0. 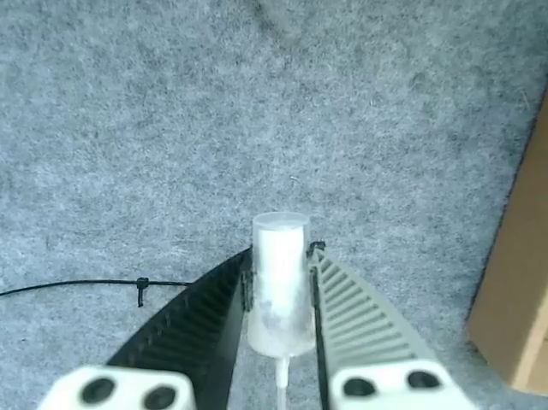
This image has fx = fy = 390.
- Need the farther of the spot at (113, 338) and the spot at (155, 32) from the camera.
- the spot at (113, 338)
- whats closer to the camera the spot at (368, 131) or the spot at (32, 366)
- the spot at (368, 131)
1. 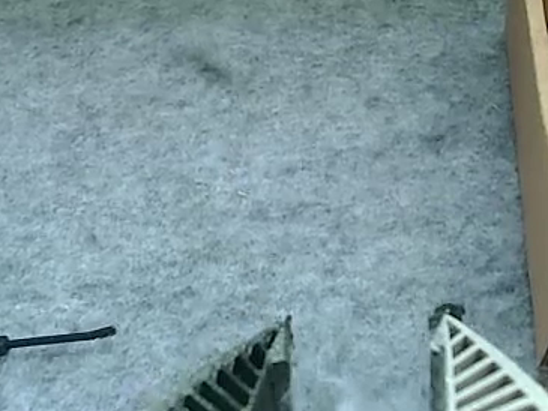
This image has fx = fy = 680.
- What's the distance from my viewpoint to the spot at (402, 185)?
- 23 centimetres
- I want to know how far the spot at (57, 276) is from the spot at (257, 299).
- 6 centimetres
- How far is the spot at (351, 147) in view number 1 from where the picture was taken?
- 24 centimetres
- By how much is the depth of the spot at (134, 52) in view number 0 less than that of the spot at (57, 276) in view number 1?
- 6 centimetres
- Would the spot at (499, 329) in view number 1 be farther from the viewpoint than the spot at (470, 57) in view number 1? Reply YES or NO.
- NO
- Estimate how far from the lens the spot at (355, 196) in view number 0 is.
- 17 centimetres
